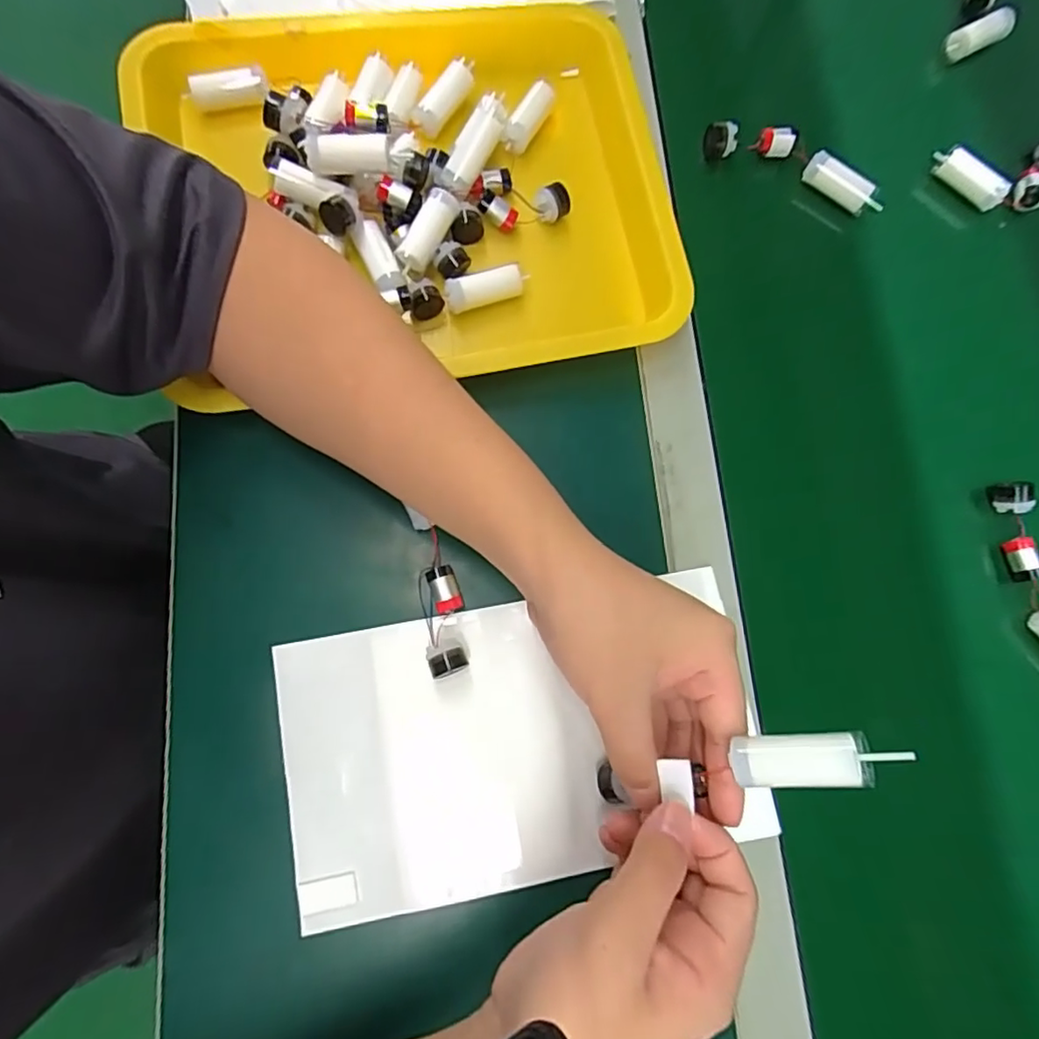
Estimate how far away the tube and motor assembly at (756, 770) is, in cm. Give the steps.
Endpoints: (596, 782), (914, 752)
Real size ~ 14.7 cm
Apparent size = sqrt((914 - 596)**2 + (782 - 752)**2) = 319 px
Focal length ~ 590 px
Depth = focal length * real size / apparent size = 590 * 14.7 / 319 = 27.2 cm
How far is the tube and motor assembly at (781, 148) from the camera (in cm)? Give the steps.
Endpoints: (702, 140), (883, 207)
Real size ~ 14.0 cm
Apparent size = sqrt((883 - 702)**2 + (207 - 140)**2) = 193 px
Depth = focal length * real size / apparent size = 590 * 14.0 / 193 = 42.8 cm
